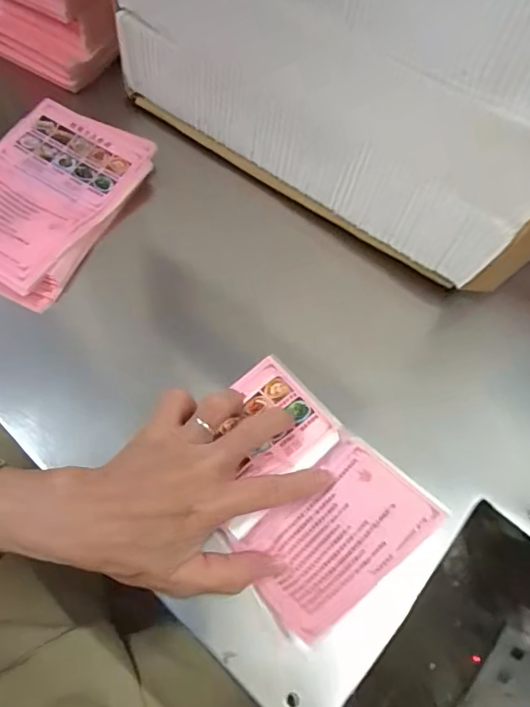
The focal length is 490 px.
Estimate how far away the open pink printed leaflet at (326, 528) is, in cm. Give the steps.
Opposite edges: (232, 385), (406, 558)
Physical span ~ 16.2 cm
Apparent span = sqrt((406 - 232)**2 + (558 - 385)**2) = 245 px
Distance from the camera = focal length * physical span / apparent span = 490 * 16.2 / 245 = 32.4 cm
